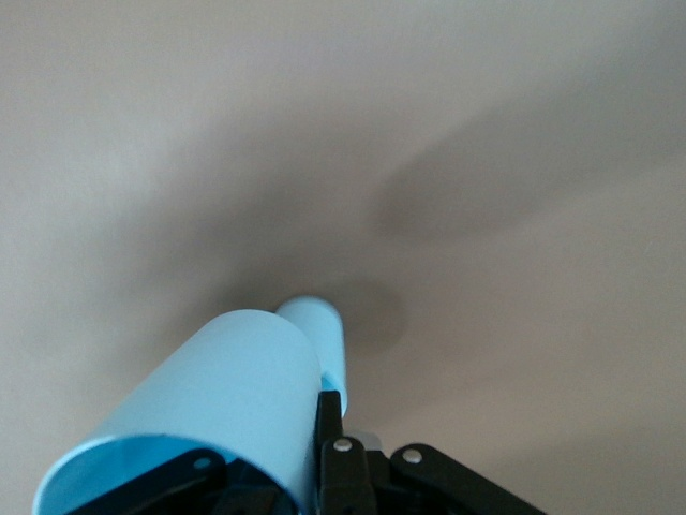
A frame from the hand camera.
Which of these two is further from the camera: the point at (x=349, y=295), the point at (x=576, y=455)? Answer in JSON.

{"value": "point at (x=576, y=455)"}

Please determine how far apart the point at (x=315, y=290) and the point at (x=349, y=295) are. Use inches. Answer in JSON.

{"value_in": 1.1}

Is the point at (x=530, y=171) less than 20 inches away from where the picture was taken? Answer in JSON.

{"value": true}

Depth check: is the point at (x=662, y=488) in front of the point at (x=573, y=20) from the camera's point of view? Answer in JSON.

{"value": false}

